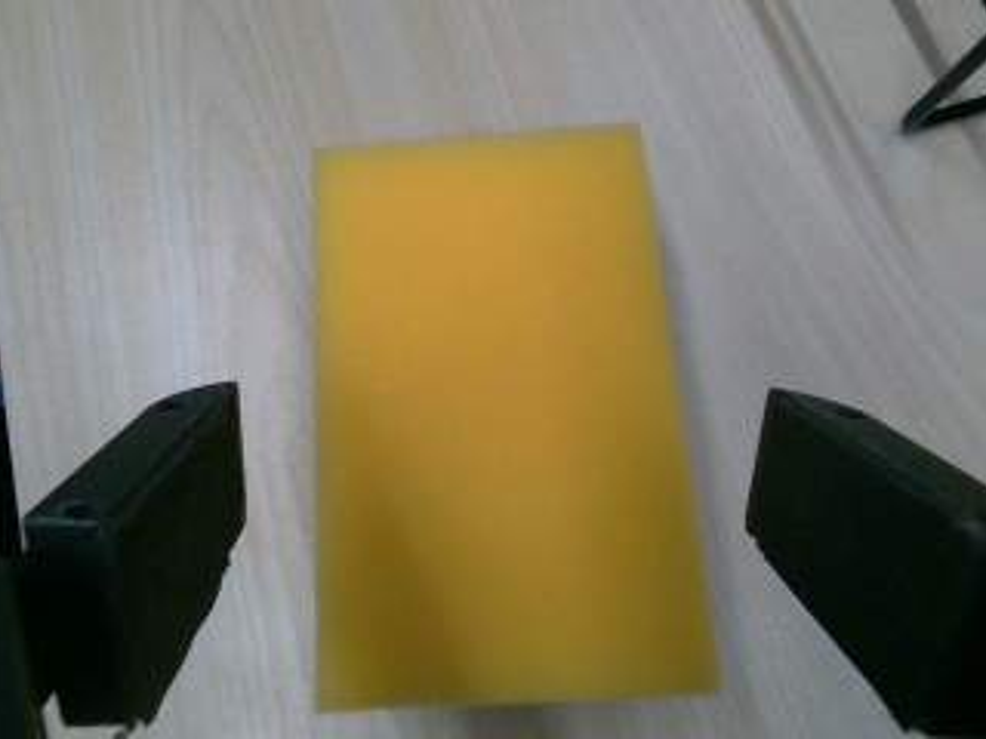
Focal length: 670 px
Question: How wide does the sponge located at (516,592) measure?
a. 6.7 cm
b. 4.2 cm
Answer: a

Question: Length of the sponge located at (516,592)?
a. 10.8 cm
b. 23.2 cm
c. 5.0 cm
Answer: a

